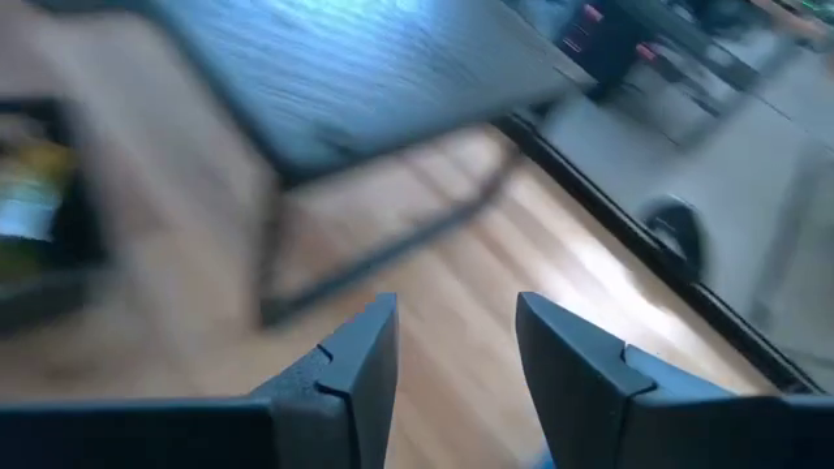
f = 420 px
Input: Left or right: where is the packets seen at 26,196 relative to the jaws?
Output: Left.
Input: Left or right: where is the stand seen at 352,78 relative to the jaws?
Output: Left.
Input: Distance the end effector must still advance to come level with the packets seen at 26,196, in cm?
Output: Approximately 10 cm.
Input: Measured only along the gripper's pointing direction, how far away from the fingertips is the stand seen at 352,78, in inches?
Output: Approximately 4 in.
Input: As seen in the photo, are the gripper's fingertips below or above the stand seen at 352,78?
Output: Below.
